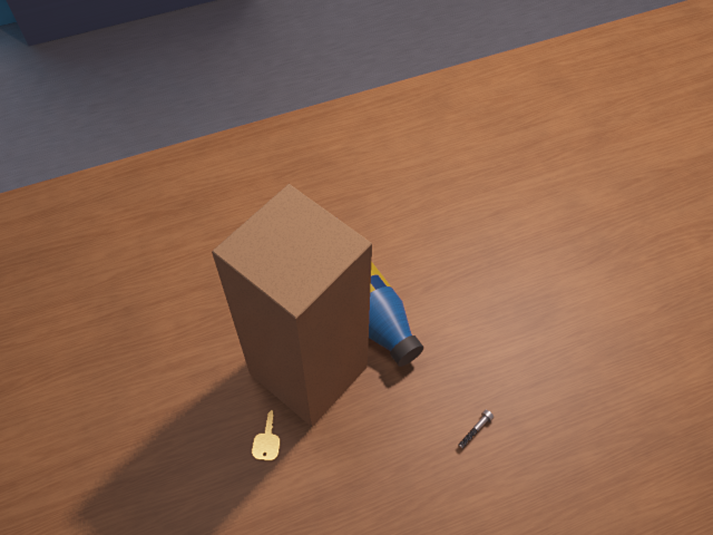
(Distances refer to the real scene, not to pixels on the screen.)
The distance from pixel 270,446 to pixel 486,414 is 20.0 cm.
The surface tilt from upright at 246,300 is 0°.
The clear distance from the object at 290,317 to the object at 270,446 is 1.2 cm.
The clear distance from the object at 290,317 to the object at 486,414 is 11.2 cm.
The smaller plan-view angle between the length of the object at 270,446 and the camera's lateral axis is 84°.
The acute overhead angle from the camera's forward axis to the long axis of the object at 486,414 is 43°.
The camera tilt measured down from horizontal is 59°.
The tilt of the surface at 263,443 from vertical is 90°.
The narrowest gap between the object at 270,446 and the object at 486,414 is 16.1 cm.
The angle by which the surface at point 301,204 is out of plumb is 90°.
